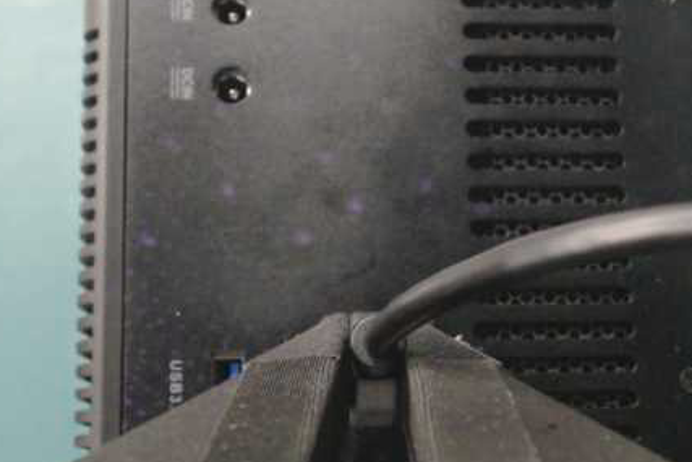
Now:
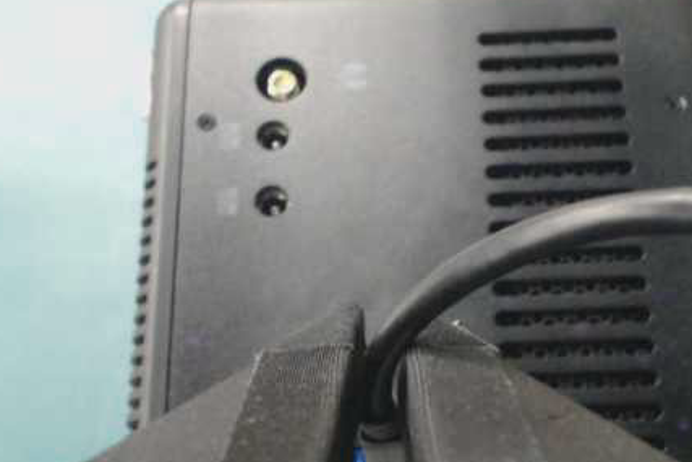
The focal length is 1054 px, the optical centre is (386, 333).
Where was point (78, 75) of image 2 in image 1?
out of view
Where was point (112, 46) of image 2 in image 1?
out of view
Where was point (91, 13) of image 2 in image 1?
out of view
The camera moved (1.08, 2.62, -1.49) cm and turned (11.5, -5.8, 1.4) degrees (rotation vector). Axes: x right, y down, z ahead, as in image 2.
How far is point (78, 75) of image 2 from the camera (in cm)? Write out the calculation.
Same point in image 1: out of view, so can't triangulate
Estimated depth: about 41.7 cm
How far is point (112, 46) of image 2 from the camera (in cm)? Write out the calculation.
Same point in image 1: out of view, so can't triangulate
Estimated depth: about 41.9 cm
